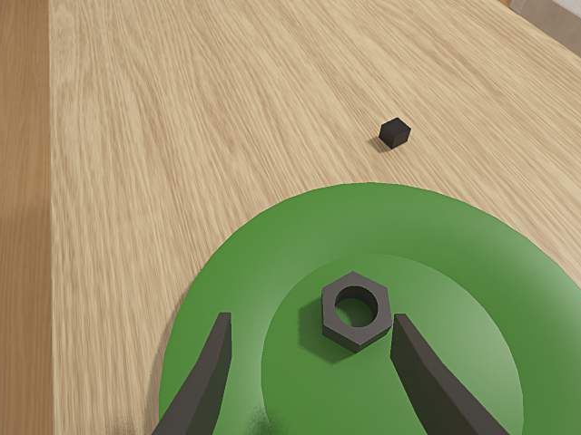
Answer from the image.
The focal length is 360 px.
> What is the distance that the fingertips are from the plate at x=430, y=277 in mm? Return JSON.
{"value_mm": 128}
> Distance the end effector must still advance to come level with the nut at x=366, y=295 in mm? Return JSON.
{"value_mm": 75}
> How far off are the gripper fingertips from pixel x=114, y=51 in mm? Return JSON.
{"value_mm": 407}
